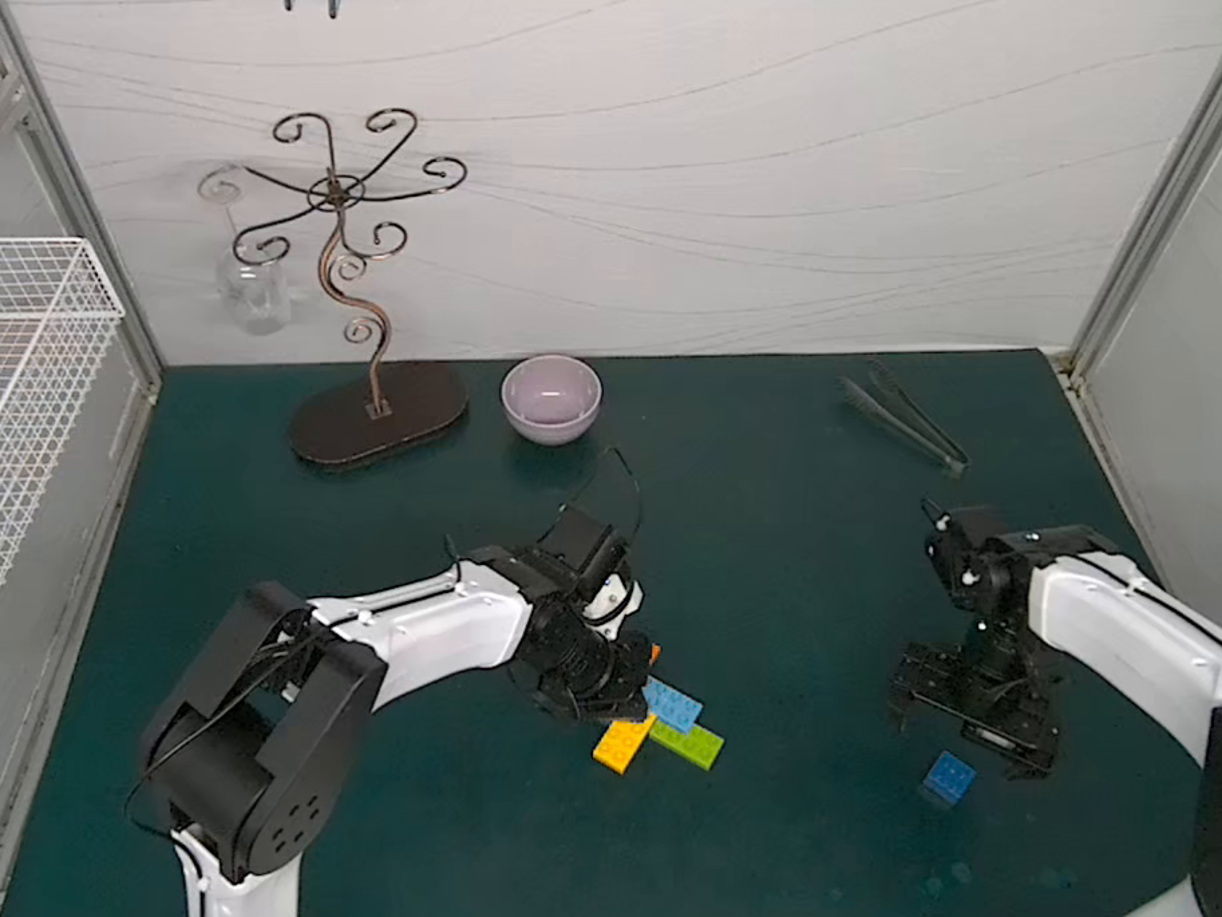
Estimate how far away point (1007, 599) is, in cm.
68.0
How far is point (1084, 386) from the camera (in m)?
1.27
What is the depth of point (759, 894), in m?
0.84
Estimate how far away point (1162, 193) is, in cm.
106.3
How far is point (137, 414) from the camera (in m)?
1.24
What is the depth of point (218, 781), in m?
0.50
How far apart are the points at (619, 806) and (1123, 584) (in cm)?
47.6
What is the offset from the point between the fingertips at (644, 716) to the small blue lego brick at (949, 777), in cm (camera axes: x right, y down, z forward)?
27.5, 4.8, -2.3
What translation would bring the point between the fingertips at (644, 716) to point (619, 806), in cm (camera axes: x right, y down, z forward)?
-2.4, 7.6, -2.0
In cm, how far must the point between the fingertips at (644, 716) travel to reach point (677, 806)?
8.4
